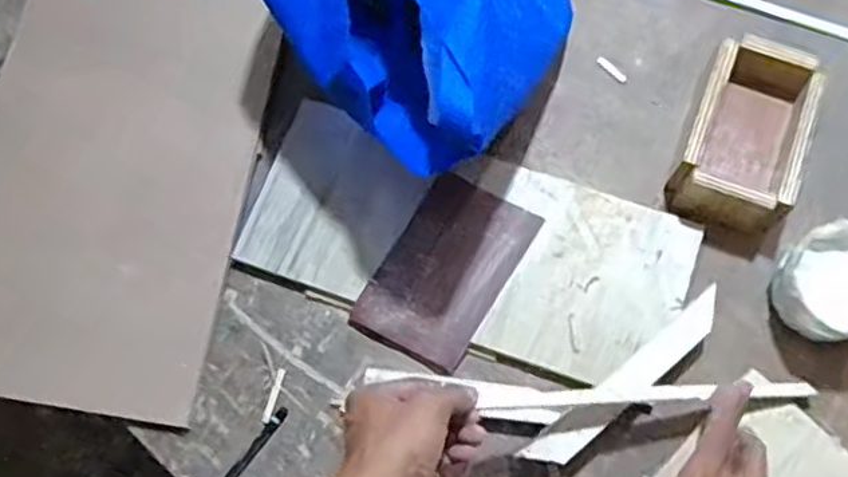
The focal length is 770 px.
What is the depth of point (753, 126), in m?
0.631
